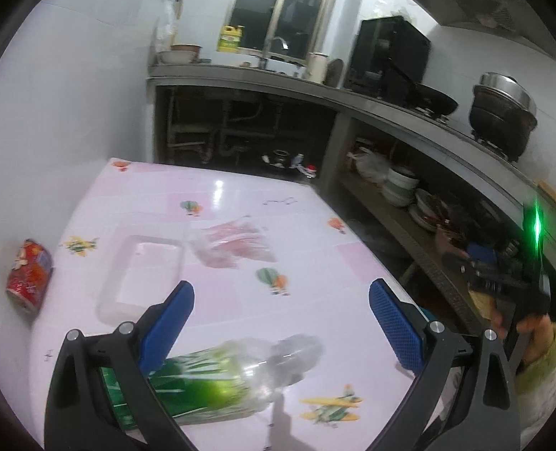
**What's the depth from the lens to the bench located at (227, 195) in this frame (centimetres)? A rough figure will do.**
about 46 centimeters

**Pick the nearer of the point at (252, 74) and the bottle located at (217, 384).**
the bottle located at (217, 384)

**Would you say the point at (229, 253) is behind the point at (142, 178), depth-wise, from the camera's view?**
no

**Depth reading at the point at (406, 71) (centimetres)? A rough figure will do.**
about 86 centimeters

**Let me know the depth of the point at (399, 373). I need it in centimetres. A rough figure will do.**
about 20 centimeters

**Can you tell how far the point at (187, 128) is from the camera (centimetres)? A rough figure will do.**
about 135 centimeters

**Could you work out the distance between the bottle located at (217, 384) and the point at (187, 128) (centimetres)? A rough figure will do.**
about 158 centimeters

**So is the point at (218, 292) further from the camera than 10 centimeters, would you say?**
yes

